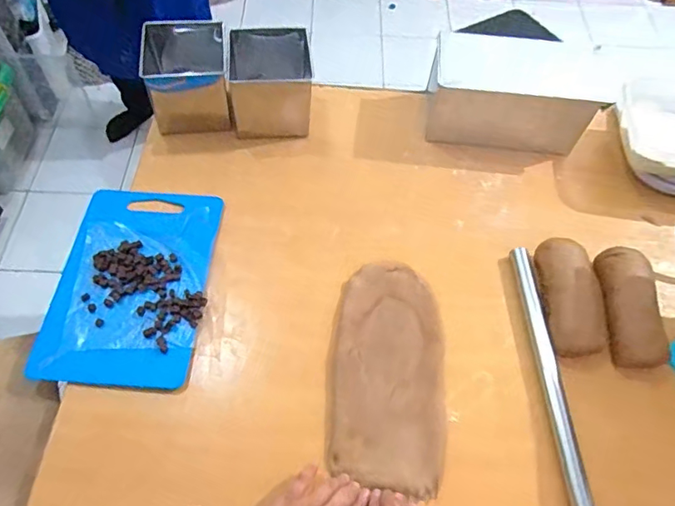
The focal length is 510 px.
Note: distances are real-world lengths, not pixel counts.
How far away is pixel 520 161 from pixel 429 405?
0.433 metres

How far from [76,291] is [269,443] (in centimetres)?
31.9

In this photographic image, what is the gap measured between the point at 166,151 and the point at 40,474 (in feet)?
1.605

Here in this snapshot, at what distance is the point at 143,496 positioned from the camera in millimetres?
548

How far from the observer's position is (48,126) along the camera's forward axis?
1659 millimetres

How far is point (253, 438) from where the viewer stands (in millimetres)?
607

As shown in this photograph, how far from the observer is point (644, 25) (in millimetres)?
2177

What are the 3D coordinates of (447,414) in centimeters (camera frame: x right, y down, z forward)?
(13.2, 19.5, 61.8)

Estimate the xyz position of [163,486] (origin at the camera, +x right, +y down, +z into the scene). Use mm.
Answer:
(-194, 259, 556)

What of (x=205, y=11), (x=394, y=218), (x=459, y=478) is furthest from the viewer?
(x=205, y=11)

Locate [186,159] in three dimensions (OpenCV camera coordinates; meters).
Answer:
(-0.245, -0.151, 0.809)

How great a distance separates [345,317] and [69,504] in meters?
0.373

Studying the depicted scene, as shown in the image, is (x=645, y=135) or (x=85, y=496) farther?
(x=645, y=135)

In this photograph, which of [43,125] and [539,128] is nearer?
[539,128]

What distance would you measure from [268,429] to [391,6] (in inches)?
78.36

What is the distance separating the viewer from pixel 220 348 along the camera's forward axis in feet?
2.095

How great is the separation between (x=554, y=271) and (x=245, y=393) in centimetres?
43.0

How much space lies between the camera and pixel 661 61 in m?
2.224

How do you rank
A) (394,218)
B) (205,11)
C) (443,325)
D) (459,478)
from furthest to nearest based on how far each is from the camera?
(205,11) > (394,218) > (443,325) > (459,478)

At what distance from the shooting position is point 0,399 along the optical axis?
1.972ft

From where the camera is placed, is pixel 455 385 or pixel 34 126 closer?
pixel 455 385

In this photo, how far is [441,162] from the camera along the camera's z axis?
32.27 inches

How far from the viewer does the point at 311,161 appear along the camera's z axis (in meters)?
0.818
